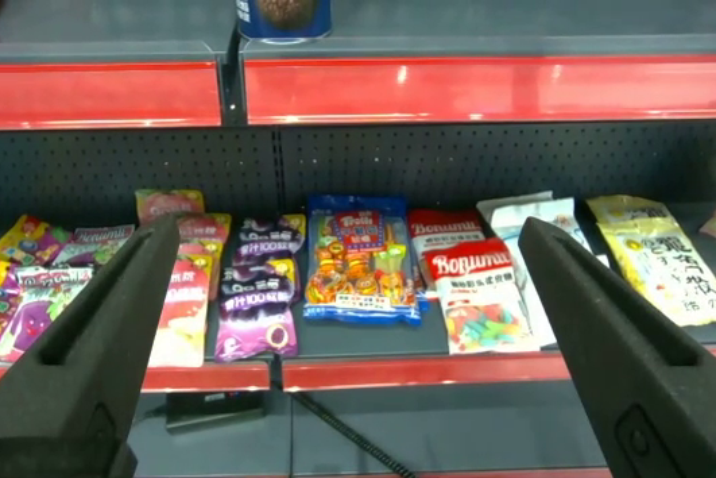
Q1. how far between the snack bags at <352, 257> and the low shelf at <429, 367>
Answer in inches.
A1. 7.4 in

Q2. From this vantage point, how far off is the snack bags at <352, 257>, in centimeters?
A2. 65.2 cm

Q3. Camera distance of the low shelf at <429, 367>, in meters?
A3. 0.587 m

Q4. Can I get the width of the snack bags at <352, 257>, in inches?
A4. 6.0 in

